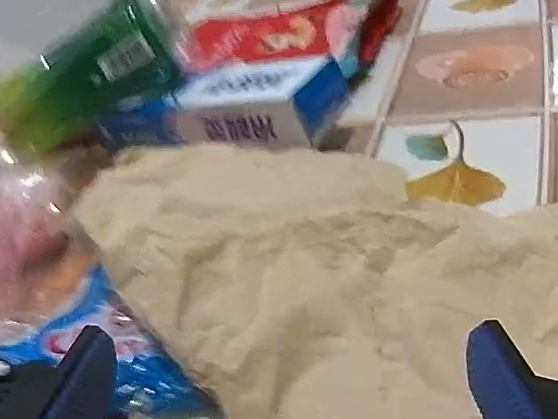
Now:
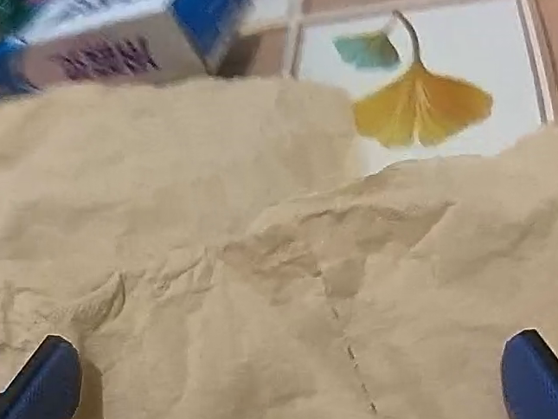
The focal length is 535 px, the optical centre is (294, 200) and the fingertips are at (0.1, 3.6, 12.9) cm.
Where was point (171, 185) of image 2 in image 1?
[273, 204]
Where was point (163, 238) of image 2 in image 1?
[261, 223]
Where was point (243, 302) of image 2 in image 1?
[305, 265]
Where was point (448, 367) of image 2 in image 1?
[436, 329]
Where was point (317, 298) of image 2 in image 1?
[358, 268]
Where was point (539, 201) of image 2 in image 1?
[517, 240]
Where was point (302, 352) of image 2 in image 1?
[340, 304]
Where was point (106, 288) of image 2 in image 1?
[211, 240]
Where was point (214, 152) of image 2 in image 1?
[306, 192]
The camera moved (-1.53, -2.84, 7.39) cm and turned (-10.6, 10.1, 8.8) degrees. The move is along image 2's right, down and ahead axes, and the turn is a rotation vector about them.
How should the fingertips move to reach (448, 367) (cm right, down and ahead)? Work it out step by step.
Match in image 1: (436, 329)
Lens distortion: large, but it has little effect on this depth
Without the rotation = (436, 329) rotated by (10.6, -10.1, -8.8) degrees = (346, 211)
Disparity in y = 211 - 367 = -156 px
Pixels from centre = 211 - 200 = 11 px
Depth = (focal length × move down - pixels from centre × move ahead) / disparity = (535 × (-2.84) - 11 × 7.39) / (-156) = (-1519.4 - 81.29) / (-156) = -1600.69 / (-156) = 10.3 cm
Right of the camera ≈ 3.2 cm
Down from the camera ≈ 3.4 cm
Offset = (right, down, depth) - fingertips = (3.2, 3.4, 10.3) - (0.1, 3.6, 12.9) = (3.1, -0.2, -2.6) cm
Would closing now pinch that exact spot? maybe
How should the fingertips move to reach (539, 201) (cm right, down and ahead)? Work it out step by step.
Match in image 1: (517, 240)
Lens distortion: large, but it has little effect on this depth
Without the rotation = (517, 240) rotated by (10.6, -10.1, -8.8) degrees = (410, 115)
Disparity in x = 410 - 539 = -129 px
Pixels from centre = 410 - 294 = 116 px
Depth = (focal length × move right - pixels from centre × move ahead) / disparity = (535 × (-1.53) - 116 × 7.39) / (-129) = (-818.55 - 857.24) / (-129) = -1675.79 / (-129) = 13.0 cm
Right of the camera ≈ 6.4 cm
Down from the camera ≈ 0.0 cm
Offset = (right, down, depth) - fingertips = (6.4, 0.0, 13.0) - (0.1, 3.6, 12.9) = (6.3, -3.6, 0.1) cm
Would closing now pinch that exact spot? no
